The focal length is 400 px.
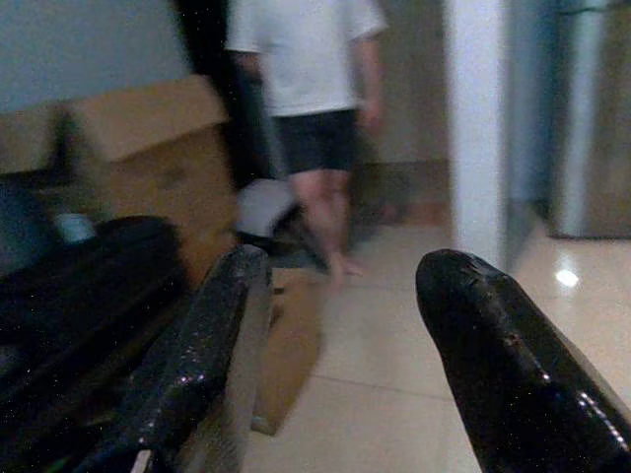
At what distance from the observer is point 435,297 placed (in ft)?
0.30

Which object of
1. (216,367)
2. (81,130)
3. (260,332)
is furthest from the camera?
(81,130)

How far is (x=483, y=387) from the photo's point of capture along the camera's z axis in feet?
0.23

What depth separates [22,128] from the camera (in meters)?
0.89

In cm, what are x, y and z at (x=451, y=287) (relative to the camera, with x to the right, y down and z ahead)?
(2.8, 1.1, 8.3)

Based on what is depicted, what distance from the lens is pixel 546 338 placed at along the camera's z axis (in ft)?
0.21

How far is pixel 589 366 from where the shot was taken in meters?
0.06

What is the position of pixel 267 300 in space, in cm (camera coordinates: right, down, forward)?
(-1.2, 1.6, 9.6)

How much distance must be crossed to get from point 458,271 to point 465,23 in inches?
47.53

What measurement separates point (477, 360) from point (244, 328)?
43 millimetres

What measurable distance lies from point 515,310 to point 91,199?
1049 mm

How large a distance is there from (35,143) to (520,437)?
1.07 metres

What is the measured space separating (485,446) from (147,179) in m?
1.05

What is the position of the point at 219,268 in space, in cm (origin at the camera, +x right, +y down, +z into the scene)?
(-2.0, 0.7, 8.2)

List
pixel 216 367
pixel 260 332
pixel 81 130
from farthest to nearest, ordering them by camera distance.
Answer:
pixel 81 130
pixel 260 332
pixel 216 367

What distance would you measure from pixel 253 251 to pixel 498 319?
52mm

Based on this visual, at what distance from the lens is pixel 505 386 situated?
0.213 ft

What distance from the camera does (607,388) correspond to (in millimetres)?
58

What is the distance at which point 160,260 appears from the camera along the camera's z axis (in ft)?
2.77

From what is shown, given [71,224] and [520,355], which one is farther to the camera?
[71,224]

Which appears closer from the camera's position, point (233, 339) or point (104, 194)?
point (233, 339)

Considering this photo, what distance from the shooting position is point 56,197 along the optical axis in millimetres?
986

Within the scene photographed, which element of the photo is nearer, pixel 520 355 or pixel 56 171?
pixel 520 355
